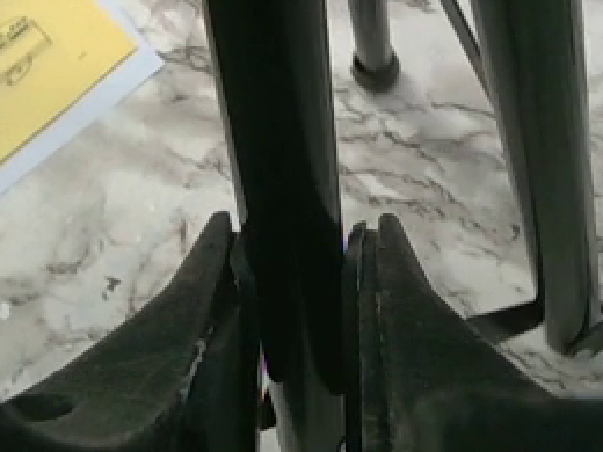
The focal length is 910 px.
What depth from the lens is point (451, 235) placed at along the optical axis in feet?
1.068

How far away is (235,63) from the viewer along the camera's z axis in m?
0.095

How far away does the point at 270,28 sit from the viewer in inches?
3.59

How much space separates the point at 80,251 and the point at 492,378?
30.8 centimetres

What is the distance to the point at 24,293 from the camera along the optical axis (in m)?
0.372

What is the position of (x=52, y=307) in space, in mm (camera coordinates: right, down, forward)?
(-96, 31, 365)

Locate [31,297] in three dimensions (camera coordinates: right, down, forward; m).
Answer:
(-0.106, 0.027, 0.370)

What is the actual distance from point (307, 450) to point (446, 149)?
220 millimetres

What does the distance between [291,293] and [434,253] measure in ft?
0.698

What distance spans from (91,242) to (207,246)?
25.6 centimetres

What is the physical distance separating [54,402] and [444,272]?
25.4 cm

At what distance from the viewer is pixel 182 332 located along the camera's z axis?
0.096 meters

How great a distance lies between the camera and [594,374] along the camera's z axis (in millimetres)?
291

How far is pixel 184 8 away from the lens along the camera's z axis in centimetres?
41.2

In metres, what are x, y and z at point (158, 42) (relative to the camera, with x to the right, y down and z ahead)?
(-0.064, -0.083, 0.407)

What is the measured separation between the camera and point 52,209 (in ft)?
1.264

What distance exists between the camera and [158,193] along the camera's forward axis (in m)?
0.373

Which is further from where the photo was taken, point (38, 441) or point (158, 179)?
point (158, 179)

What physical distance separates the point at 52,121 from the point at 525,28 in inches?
11.29

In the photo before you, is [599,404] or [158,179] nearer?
[599,404]
